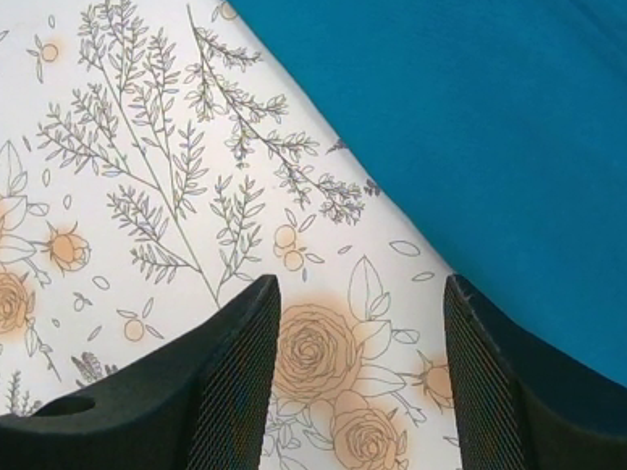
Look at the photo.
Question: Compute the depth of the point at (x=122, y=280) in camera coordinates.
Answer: Approximately 28 cm.

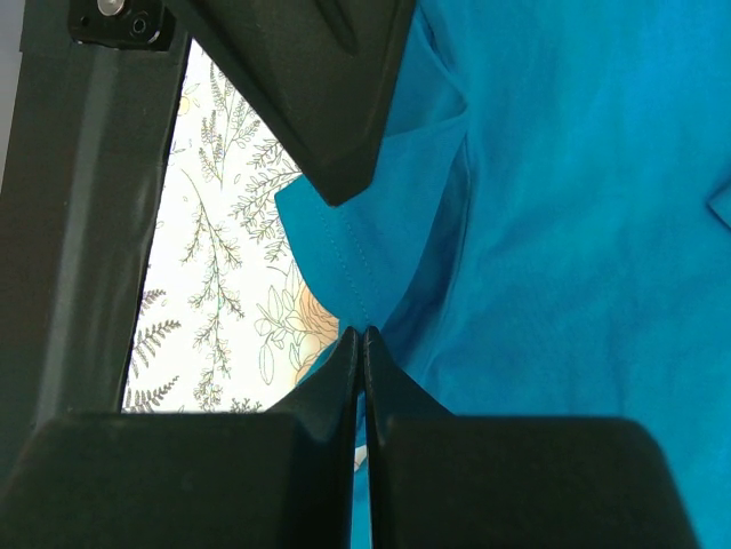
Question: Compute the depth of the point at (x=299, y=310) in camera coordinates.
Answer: Approximately 22 cm.

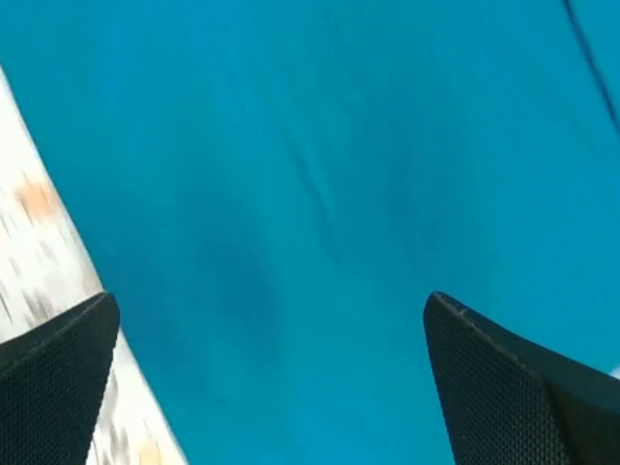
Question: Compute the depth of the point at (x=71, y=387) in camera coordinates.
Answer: Approximately 11 cm.

